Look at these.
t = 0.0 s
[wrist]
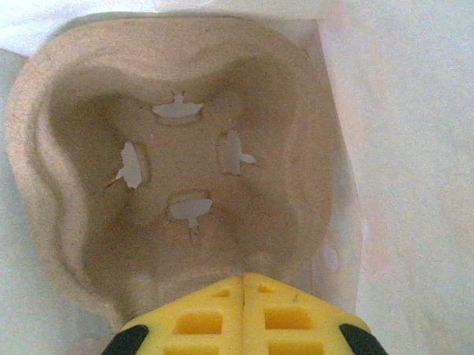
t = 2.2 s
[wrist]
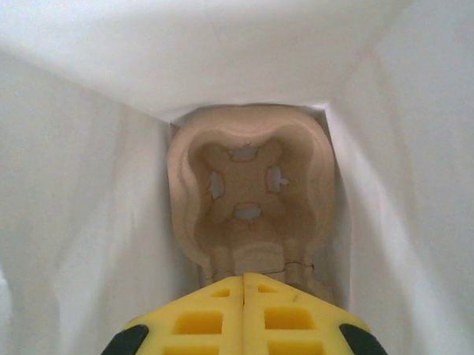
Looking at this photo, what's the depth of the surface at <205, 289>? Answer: About 82 mm
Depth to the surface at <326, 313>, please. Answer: About 68 mm
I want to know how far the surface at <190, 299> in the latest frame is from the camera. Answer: About 76 mm
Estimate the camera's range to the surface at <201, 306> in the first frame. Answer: About 72 mm
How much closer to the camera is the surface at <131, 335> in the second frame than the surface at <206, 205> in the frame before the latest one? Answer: 85 mm
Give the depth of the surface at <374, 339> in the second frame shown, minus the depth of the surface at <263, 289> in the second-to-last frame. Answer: -23 mm
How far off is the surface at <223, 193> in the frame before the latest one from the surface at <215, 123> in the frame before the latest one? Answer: About 33 mm
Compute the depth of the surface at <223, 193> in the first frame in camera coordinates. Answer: About 146 mm
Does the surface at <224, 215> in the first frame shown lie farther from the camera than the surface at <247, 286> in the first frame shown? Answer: Yep
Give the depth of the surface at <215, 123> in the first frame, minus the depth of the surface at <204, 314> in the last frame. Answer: 70 mm
